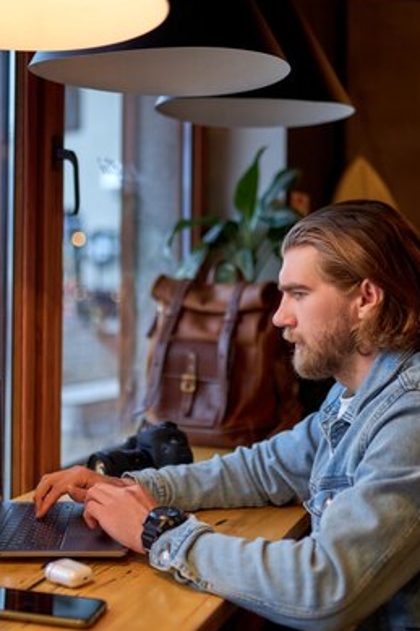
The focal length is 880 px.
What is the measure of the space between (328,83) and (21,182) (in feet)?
2.54

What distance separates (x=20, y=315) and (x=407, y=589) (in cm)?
119

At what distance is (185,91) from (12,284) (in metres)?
0.70

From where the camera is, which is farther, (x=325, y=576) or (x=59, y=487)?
(x=59, y=487)

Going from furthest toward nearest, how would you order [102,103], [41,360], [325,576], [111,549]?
[102,103] → [41,360] → [111,549] → [325,576]

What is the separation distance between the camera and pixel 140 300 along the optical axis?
3.05 meters

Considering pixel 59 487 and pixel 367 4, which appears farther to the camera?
pixel 367 4

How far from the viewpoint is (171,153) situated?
3162mm

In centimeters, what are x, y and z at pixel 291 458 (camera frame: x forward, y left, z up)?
(183, -17, -30)

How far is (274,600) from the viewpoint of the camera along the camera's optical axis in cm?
123

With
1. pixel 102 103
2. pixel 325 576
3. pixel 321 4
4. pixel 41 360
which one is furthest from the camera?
pixel 321 4

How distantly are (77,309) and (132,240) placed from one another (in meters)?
0.48

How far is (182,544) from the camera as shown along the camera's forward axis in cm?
136

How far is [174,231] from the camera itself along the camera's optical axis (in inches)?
109

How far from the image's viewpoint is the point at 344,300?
158 centimetres

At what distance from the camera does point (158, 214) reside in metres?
3.12

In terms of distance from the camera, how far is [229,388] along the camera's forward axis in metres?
2.43

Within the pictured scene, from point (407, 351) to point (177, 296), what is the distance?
3.84 feet

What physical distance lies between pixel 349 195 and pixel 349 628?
2.53 metres

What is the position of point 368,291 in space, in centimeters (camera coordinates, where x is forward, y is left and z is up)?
(156, -28, 4)

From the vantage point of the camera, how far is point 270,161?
3.25m

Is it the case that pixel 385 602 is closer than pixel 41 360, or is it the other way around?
pixel 385 602

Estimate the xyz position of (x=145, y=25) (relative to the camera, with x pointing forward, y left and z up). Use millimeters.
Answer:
(1274, 95, 423)
